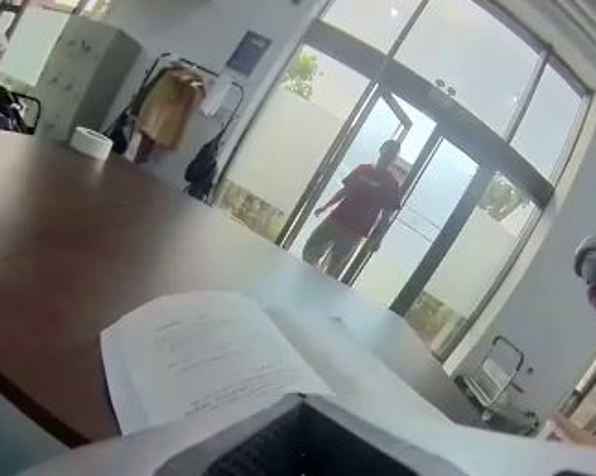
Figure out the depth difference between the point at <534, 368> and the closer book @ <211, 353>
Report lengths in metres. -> The difference in camera distance, the point at <534, 368> minus the book @ <211, 353>, is 2.49 m.
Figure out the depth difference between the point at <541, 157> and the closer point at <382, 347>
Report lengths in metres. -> The difference in camera distance, the point at <541, 157> minus the point at <382, 347>, is 2.26 m.
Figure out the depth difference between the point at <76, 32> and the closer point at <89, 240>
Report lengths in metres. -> The difference in camera distance, the point at <76, 32> minus the point at <89, 240>, is 1.94 m.
